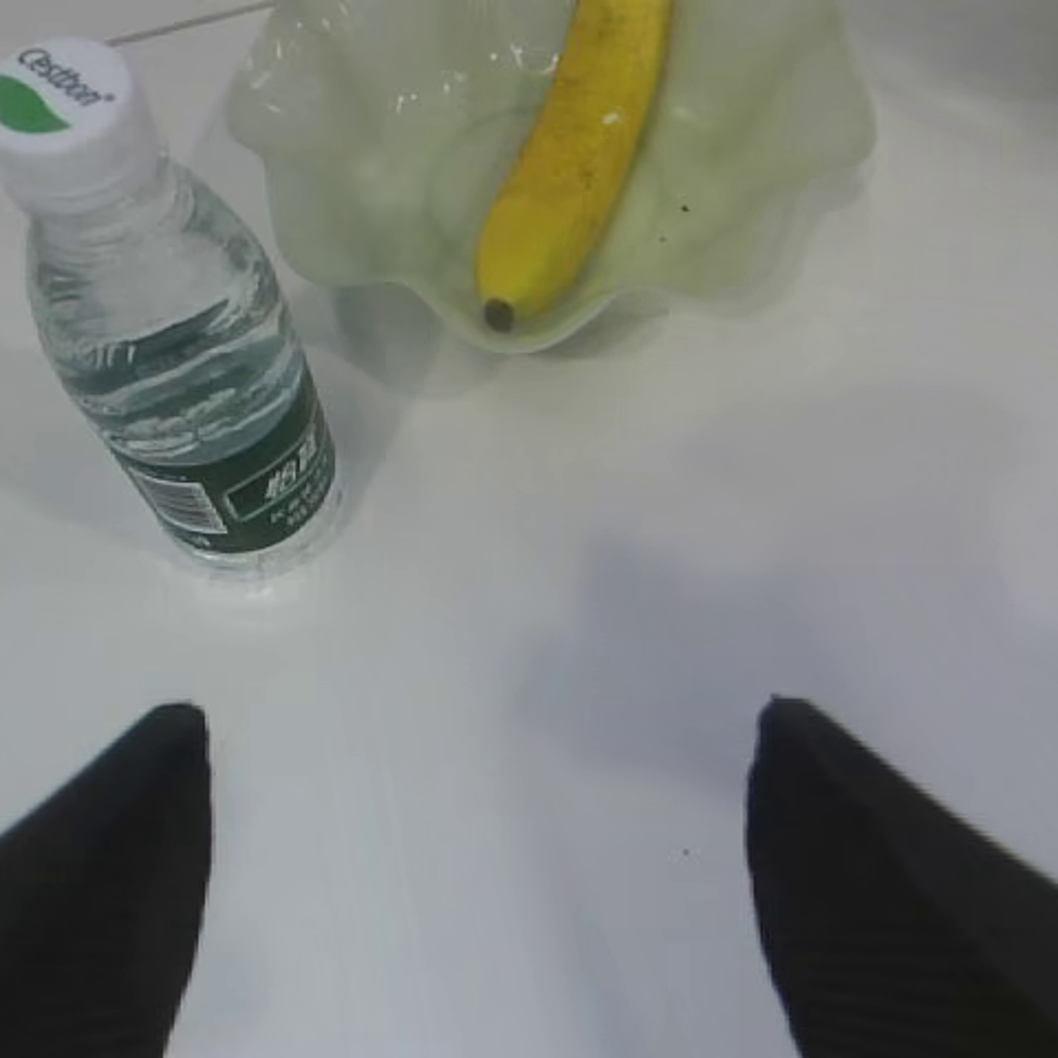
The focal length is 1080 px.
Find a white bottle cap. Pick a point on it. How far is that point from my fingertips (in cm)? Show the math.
Where the fingertips would meet: pixel (479, 778), depth: about 12.0 cm
White bottle cap: pixel (62, 109), depth: about 20.3 cm
Ahead = object depth - fingertip depth = 20.3 - 12.0 = 8.3 cm
Right of the fingertips: about -7.6 cm
Down from the fingertips: about -10.3 cm
Straight-line distance = sqrt(ahead^2 + right^2 + down^2) = sqrt(8.3^2 + (-7.6)^2 + (-10.3)^2) = 15.3 cm
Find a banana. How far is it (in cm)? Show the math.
Location: (556, 203)
Edges: (527, 141), (624, 182)
Size in pixels = sqrt((624 - 527)^2 + (182 - 141)^2) = 105 px
Real size: about 3.8 cm
Depth = focal length * real size / size in pixels = 1080 * 3.8 / 105 = 39.1 cm
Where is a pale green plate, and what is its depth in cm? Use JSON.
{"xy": [384, 111], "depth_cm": 42.7}
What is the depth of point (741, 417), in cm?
36.9
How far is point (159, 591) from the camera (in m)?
0.349
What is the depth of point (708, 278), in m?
0.367
